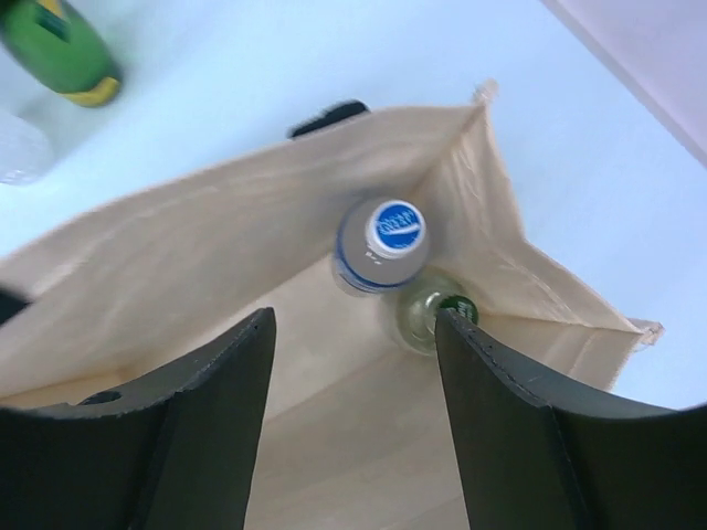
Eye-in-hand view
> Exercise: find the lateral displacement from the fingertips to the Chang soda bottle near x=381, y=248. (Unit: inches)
0.5 inches right
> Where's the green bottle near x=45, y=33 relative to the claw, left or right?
left
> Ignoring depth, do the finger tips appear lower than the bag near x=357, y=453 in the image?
nope
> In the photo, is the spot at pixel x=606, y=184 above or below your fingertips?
above
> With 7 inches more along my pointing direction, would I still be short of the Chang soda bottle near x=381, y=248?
nope
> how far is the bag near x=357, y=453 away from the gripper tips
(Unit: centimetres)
17.8 centimetres
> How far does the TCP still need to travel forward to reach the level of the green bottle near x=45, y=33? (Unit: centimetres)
27.2 centimetres
